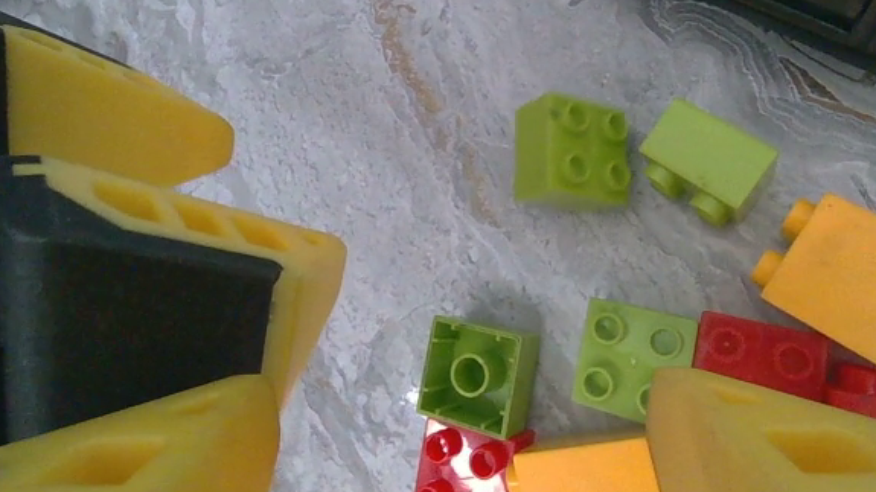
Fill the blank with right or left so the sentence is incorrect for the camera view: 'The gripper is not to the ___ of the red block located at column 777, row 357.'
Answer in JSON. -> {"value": "left"}
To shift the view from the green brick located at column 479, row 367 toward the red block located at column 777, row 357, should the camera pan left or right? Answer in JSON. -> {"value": "right"}
